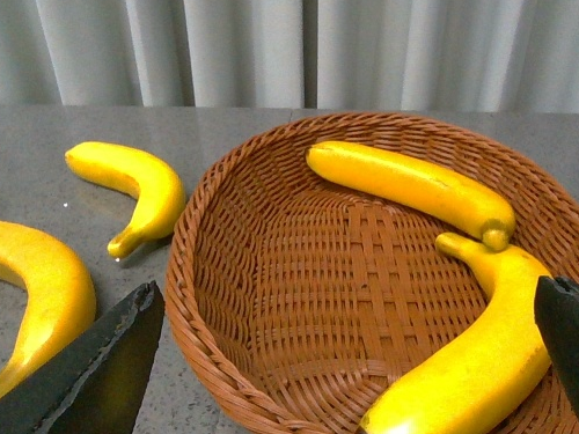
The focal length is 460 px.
Along the gripper's pointing direction, how far is the fingertip plane from the apple basket near [312, 288]?
=> approximately 6.3 inches
